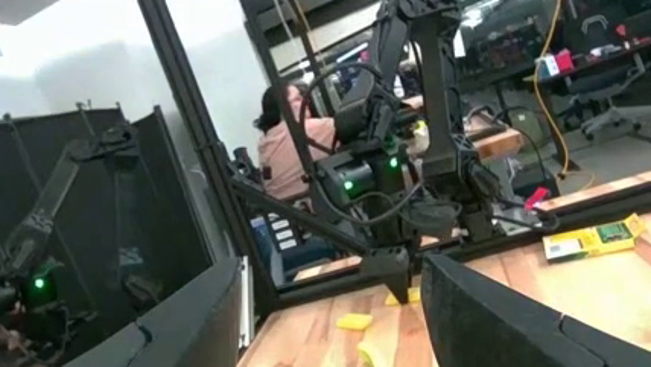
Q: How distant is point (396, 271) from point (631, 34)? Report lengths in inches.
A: 156.8 in
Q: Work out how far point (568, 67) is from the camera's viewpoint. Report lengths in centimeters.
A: 366.8 cm
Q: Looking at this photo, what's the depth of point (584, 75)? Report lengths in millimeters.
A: 3857 mm
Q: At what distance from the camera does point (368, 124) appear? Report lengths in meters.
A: 0.614 m
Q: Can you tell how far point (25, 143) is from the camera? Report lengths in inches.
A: 101.7 in
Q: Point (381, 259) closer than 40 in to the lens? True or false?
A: true
